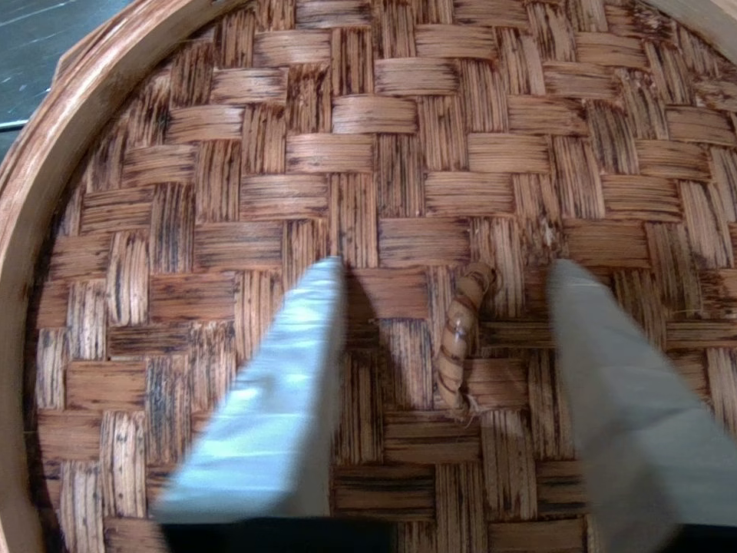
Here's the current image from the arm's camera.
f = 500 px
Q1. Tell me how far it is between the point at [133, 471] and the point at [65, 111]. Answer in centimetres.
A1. 10.6 cm

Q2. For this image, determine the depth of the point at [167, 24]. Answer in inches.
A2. 6.1 in

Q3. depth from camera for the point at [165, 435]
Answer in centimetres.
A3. 13.9 cm

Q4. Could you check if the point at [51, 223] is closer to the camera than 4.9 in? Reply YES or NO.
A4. NO

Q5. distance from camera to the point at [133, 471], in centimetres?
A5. 13.8 cm

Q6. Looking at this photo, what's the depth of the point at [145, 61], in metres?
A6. 0.159 m

